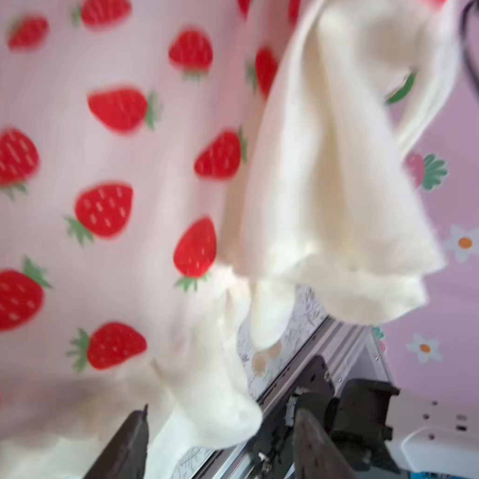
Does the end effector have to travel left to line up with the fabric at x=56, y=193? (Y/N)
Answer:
Y
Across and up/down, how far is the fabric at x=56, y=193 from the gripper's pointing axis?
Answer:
6.2cm to the left, 5.2cm up
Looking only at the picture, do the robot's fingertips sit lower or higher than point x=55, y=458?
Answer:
Higher
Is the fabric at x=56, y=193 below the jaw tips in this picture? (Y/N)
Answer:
N
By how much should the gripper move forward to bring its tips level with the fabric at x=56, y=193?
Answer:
About 4.7cm
